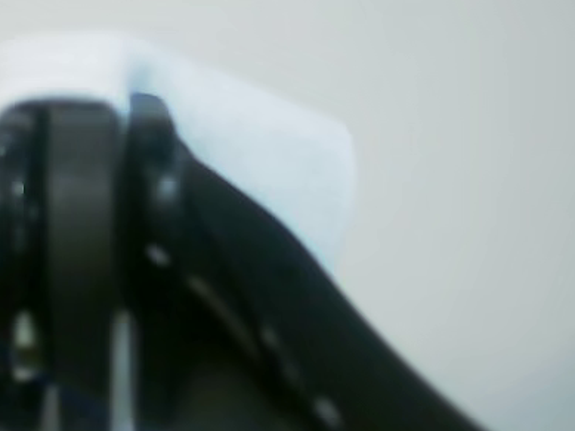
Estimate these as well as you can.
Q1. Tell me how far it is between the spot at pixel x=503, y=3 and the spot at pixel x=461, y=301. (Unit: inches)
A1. 6.6 in

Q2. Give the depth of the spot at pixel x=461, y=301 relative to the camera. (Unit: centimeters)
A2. 31.4 cm

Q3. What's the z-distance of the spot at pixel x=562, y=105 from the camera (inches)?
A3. 14.8 in

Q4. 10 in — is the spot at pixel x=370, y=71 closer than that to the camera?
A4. no

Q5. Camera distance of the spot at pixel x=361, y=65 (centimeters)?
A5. 37.1 cm

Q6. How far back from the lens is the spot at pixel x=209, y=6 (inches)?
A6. 14.8 in

